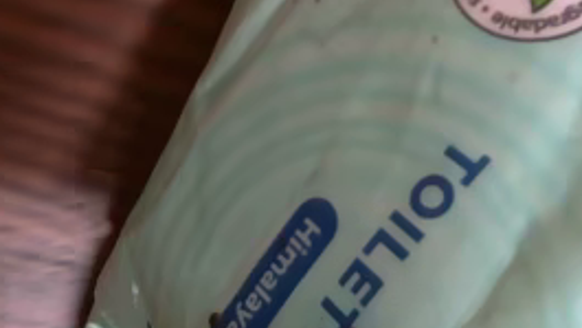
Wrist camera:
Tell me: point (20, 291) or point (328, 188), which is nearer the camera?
Point (328, 188) is closer to the camera.
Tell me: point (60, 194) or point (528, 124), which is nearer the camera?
Point (528, 124) is closer to the camera.
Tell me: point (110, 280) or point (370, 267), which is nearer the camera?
Point (370, 267) is closer to the camera.
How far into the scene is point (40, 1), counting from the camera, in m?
About 0.091m.
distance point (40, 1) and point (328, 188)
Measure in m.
It's about 0.046m.
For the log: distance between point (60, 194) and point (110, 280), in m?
I'd say 0.014m.
